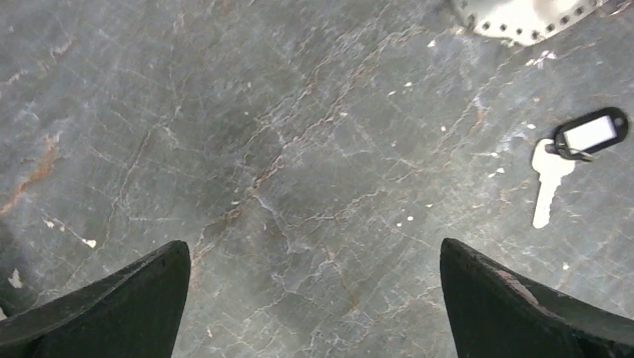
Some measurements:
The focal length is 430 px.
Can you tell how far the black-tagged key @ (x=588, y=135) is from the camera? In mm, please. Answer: 253 millimeters.
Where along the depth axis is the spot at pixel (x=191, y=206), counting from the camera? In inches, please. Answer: 9.7 inches.
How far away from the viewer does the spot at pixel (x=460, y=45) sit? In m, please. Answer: 0.249 meters.
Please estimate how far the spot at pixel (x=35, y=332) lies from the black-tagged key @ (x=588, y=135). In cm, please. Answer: 27.9 centimeters.
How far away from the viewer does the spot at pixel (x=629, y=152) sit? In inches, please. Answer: 10.2 inches.
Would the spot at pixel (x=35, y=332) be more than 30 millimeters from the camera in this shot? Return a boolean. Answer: True
